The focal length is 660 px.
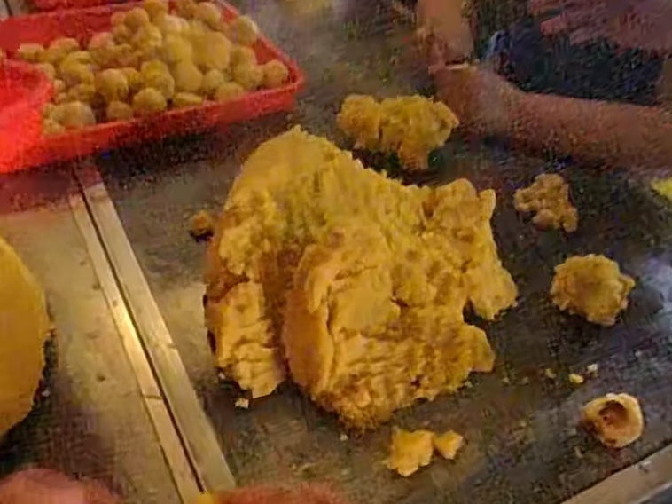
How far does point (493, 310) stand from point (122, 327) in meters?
0.328

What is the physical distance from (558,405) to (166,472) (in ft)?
1.001

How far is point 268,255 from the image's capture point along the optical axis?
0.537 meters

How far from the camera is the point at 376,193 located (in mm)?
600

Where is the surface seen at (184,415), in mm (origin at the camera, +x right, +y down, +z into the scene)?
(-116, 125, 507)

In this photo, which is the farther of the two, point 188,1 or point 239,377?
point 188,1

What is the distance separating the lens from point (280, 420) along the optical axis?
509 mm

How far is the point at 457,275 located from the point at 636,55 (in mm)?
410

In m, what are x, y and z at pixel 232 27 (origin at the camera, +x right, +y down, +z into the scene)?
(-0.140, -0.303, 0.897)

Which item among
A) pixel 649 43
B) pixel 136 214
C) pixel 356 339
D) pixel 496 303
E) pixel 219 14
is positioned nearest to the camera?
pixel 356 339

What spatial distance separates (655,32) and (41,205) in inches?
27.68

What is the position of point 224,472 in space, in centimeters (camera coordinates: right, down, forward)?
(-8.0, 15.7, 47.4)

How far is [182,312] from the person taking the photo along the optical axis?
580mm

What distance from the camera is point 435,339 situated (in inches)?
21.85

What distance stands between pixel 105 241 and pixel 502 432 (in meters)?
0.402

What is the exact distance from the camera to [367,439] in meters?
0.499

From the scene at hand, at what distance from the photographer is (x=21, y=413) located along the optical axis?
0.480 meters

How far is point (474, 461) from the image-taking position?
1.636ft

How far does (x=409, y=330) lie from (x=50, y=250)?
1.111ft

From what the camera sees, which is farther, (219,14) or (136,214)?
(219,14)

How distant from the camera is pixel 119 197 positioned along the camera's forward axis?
681 mm

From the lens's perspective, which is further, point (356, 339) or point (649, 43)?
point (649, 43)

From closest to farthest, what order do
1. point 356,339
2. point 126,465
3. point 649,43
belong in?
point 126,465 → point 356,339 → point 649,43
